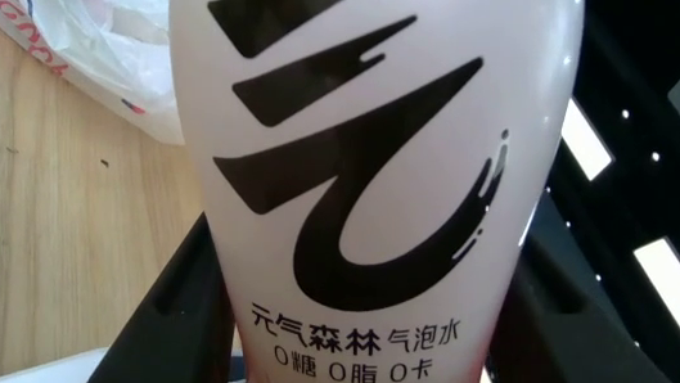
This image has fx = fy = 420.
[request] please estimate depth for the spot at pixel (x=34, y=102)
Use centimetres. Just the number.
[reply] 19.3
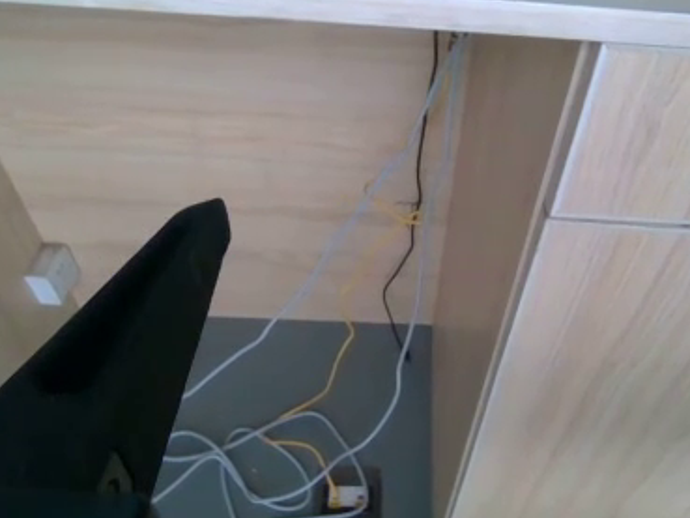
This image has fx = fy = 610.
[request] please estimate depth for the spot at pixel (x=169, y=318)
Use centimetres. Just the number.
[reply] 10.6
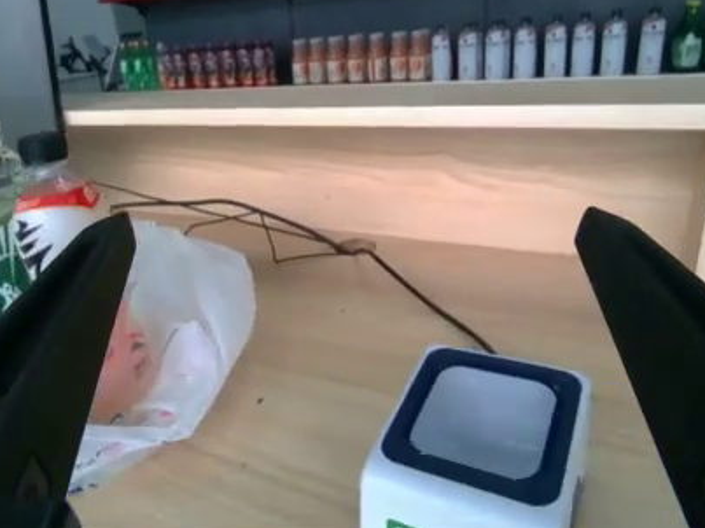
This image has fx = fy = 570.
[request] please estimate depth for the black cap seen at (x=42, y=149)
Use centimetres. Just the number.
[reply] 35.8
